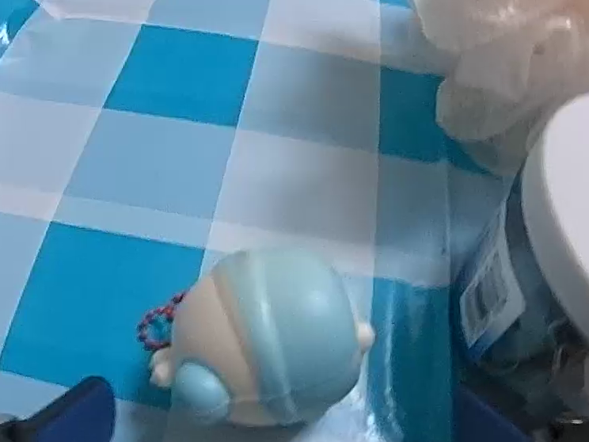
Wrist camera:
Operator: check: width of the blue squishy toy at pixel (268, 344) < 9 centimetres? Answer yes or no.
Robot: Yes
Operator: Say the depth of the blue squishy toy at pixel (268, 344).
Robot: Approx. 13.1 centimetres
